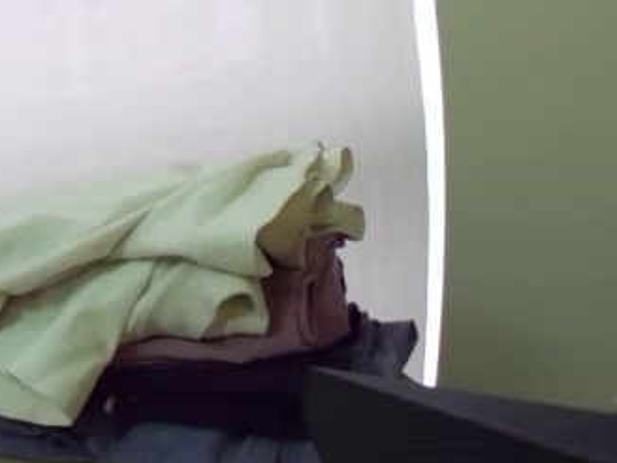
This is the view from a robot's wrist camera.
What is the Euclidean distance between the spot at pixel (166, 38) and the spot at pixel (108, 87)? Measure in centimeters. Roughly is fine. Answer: about 8 centimeters
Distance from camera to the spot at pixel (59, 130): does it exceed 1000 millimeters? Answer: no
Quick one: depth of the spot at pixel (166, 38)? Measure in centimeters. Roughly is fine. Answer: about 60 centimeters
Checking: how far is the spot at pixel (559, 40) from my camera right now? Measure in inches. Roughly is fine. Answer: about 23 inches
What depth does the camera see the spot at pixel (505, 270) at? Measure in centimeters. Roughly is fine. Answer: about 72 centimeters
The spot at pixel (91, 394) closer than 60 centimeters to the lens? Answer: yes
